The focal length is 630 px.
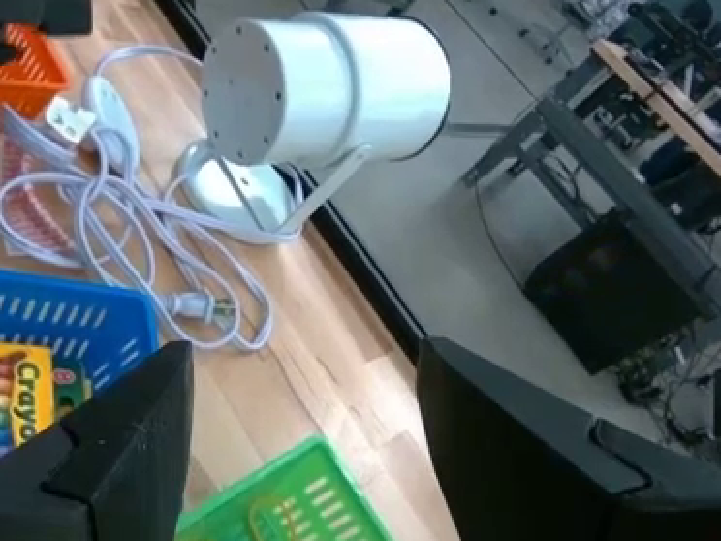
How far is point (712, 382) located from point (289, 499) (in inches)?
136.04

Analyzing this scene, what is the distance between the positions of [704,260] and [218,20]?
6.710 feet

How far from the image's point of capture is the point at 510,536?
81mm

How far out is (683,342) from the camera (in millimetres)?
2689

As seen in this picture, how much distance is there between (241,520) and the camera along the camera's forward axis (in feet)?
1.07

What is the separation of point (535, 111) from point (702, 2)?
5.181 ft

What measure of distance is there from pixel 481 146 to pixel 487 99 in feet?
1.93

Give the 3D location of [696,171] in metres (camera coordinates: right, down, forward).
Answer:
(1.306, -0.390, 2.714)

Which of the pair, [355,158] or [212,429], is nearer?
[212,429]

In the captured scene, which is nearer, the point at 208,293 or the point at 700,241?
the point at 208,293

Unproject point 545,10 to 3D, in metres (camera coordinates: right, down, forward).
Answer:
(1.414, -2.024, 5.183)

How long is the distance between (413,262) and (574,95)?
1.14 m

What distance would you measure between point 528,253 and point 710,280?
825mm

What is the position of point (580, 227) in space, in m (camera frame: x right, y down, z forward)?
(1.127, -0.223, 3.517)

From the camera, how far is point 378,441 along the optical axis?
0.44 metres

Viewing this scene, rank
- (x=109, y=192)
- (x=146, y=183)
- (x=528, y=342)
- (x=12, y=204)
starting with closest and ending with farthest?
(x=12, y=204) < (x=109, y=192) < (x=146, y=183) < (x=528, y=342)

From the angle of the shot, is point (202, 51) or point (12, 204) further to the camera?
point (202, 51)

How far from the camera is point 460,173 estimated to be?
3252 mm

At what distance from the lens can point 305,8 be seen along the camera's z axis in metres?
3.17

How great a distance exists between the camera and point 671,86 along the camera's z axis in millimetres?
2717

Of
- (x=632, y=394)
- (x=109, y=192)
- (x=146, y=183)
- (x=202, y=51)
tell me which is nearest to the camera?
(x=109, y=192)

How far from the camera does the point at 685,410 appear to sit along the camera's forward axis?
309.2cm

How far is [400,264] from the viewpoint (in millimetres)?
2363
